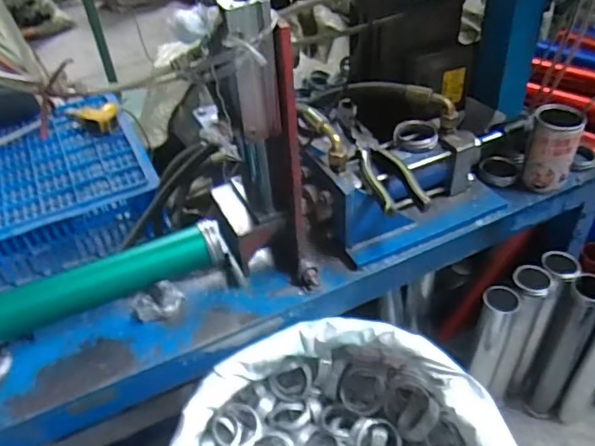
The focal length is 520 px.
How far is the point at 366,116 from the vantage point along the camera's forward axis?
981mm

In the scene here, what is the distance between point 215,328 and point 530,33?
590mm

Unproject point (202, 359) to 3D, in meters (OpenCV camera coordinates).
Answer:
(-0.111, 0.160, 0.603)

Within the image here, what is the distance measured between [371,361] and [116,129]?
772 mm

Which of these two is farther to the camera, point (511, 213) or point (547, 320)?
point (547, 320)

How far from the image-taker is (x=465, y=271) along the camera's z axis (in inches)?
41.72

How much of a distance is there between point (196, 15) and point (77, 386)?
1.328ft

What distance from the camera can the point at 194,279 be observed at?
0.665 meters

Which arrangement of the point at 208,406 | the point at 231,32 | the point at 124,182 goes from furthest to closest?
1. the point at 124,182
2. the point at 208,406
3. the point at 231,32

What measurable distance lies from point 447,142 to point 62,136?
0.863 meters

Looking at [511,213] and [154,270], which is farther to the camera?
[511,213]

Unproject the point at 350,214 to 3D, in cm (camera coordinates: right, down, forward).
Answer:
(6.5, -1.0, 63.6)

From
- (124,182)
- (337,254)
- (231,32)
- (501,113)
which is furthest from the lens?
(124,182)

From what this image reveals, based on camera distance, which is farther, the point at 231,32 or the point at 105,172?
the point at 105,172

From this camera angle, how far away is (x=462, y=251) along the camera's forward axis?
73.2 cm

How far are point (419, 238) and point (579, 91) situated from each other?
1.725 feet

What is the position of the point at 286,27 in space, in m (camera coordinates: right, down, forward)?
(-0.010, -0.171, 0.450)

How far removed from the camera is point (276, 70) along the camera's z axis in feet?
1.567

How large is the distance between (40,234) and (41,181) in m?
0.139

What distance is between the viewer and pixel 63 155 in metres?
1.103

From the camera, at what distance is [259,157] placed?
21.65 inches

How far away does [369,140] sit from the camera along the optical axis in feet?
2.294

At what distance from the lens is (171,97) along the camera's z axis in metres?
1.572
